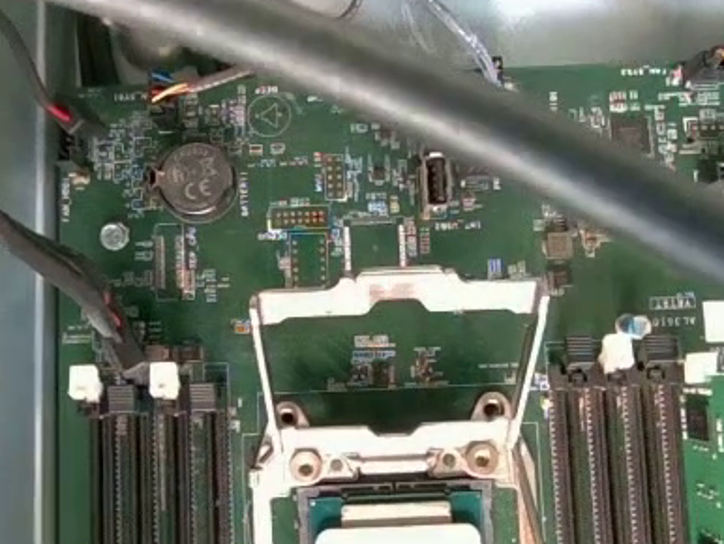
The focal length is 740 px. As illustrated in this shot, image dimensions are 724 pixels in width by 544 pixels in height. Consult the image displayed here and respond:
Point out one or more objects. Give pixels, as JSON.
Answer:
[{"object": "cpu cover", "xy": [396, 297]}, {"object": "thick cable", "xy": [304, 30]}]

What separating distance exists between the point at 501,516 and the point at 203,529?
0.080 metres

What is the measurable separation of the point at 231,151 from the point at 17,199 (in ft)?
0.190

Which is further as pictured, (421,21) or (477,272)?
(421,21)

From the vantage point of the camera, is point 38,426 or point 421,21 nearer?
point 38,426

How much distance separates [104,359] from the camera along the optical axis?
0.655 ft

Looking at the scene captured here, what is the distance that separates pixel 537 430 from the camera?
0.201 m

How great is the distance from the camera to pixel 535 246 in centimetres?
20.8

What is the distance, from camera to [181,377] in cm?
19.3

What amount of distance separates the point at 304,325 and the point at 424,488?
54 millimetres

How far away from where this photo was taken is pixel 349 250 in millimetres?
206

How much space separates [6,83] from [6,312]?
0.058 m

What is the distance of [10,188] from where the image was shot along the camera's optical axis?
0.184 m

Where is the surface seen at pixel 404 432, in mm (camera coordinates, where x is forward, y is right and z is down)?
(199, 11, 43)

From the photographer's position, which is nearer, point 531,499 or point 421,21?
point 531,499

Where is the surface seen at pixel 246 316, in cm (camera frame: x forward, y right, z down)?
(20.3, -3.2, 1.2)

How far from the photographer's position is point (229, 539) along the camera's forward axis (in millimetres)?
193

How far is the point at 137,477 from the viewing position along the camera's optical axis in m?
0.194
